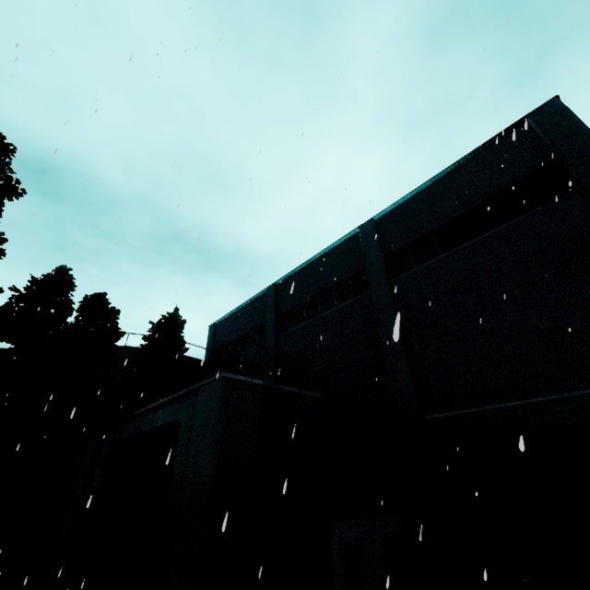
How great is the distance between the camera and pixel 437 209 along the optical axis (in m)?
13.2

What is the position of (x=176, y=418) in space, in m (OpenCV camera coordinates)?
(-2.76, 2.87, 6.88)

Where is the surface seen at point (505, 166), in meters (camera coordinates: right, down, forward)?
(8.28, -5.06, 11.60)

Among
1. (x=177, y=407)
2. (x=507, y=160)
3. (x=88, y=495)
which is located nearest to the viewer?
(x=177, y=407)

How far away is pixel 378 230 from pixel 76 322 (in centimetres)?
1613

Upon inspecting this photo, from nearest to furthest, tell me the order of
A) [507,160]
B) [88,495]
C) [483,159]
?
[88,495] → [507,160] → [483,159]

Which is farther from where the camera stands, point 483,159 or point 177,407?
point 483,159

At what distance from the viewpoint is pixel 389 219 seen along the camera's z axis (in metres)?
15.1

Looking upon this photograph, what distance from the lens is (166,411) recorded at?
7.42 m

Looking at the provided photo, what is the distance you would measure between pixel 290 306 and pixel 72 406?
11.7 m

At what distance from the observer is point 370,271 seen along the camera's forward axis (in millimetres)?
14516

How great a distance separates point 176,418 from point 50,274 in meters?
14.2

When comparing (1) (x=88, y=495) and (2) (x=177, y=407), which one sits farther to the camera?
(1) (x=88, y=495)

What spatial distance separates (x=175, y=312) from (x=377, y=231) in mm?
12065

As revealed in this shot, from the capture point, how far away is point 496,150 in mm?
12125

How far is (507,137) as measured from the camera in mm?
11969

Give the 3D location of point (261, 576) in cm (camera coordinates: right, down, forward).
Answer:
(-55, 460, 482)

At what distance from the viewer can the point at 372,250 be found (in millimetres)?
14883

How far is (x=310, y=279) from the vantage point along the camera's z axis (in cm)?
1811

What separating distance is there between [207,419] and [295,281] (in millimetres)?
14177

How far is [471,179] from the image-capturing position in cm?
1249

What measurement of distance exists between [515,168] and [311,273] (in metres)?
10.8
